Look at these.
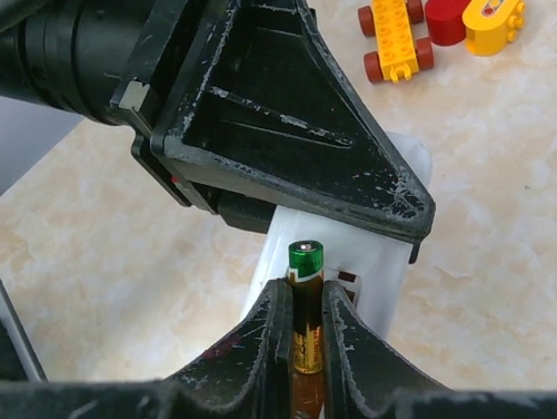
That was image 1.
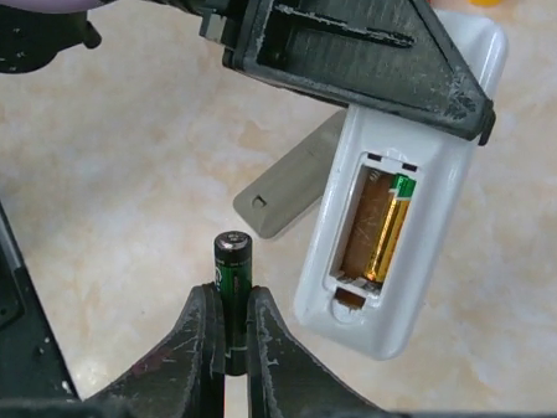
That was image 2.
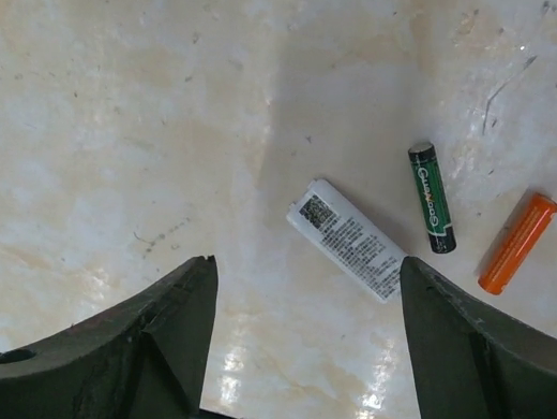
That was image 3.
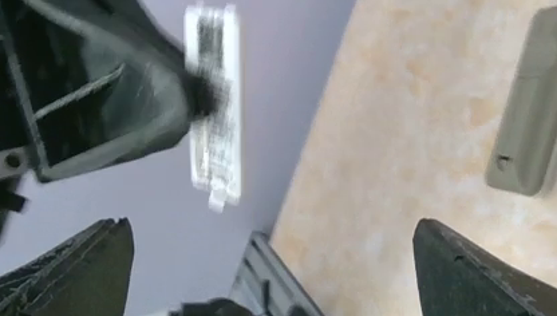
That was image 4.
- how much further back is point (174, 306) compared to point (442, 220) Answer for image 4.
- 37.7 centimeters
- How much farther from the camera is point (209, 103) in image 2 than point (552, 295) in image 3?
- 34.0 centimeters
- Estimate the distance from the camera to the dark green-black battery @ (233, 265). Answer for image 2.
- 13.6 centimeters
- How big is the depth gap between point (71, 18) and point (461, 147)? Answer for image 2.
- 5.4 centimeters
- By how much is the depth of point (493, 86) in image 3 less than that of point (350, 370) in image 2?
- 23.2 centimeters
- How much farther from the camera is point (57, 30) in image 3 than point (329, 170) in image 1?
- 3.0 centimeters
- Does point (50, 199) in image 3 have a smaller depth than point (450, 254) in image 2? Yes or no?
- yes
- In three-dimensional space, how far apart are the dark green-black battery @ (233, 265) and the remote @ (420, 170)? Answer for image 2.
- 8.9 centimeters
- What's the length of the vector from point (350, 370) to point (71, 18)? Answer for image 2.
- 29.1 centimeters
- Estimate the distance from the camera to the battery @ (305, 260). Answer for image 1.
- 13.6 centimeters
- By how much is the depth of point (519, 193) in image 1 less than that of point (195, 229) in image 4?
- 47.4 centimeters
